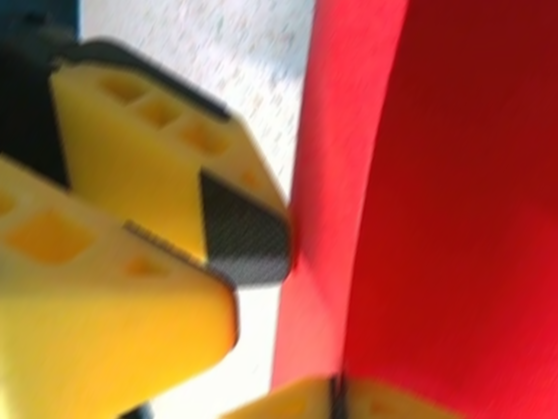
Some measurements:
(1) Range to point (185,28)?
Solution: 31.8 cm
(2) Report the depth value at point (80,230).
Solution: 9.3 cm
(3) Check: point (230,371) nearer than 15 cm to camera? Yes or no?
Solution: No
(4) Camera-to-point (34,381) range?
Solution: 8.5 cm
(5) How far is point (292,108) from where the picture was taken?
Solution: 21.6 cm
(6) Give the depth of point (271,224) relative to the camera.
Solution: 11.3 cm
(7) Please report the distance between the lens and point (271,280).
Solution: 11.9 cm
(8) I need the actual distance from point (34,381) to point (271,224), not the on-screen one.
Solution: 4.9 cm
